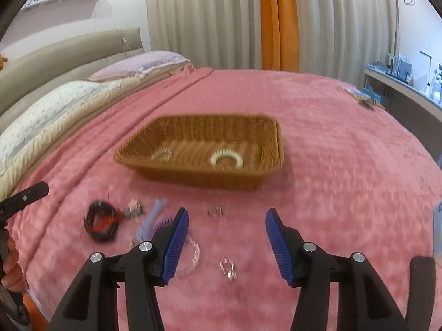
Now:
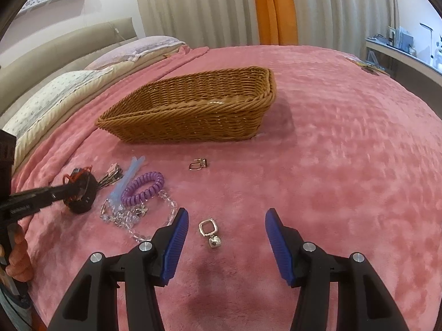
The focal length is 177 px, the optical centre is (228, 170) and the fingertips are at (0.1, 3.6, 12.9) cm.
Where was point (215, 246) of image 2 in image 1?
[232, 279]
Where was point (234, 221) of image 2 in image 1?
[246, 261]
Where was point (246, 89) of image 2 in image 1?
[253, 136]
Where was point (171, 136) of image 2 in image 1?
[188, 180]
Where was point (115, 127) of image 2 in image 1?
[136, 166]
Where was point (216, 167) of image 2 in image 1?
[231, 215]
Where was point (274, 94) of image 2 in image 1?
[281, 161]
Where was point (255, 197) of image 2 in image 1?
[262, 243]
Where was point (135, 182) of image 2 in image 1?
[160, 223]
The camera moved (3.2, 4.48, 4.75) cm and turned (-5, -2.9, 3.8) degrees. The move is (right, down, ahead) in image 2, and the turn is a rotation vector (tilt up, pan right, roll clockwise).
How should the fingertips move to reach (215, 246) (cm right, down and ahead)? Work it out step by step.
In image 1: (232, 279)
Lens distortion: too large to triangulate
Estimated depth ~ 13.0 cm
Right of the camera ~ -1.0 cm
Down from the camera ~ 6.0 cm
From the fingertips = (right, down, depth) - fingertips = (-1.0, 6.0, 13.0) - (0.1, 3.6, 12.9) = (-1.1, 2.4, 0.1) cm
Between the fingers? no
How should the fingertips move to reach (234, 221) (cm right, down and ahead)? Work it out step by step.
In image 1: (246, 261)
Lens distortion: too large to triangulate
Estimated depth ~ 14.5 cm
Right of the camera ~ 0.5 cm
Down from the camera ~ 4.4 cm
From the fingertips = (right, down, depth) - fingertips = (0.5, 4.4, 14.5) - (0.1, 3.6, 12.9) = (0.4, 0.8, 1.6) cm
Between the fingers? maybe
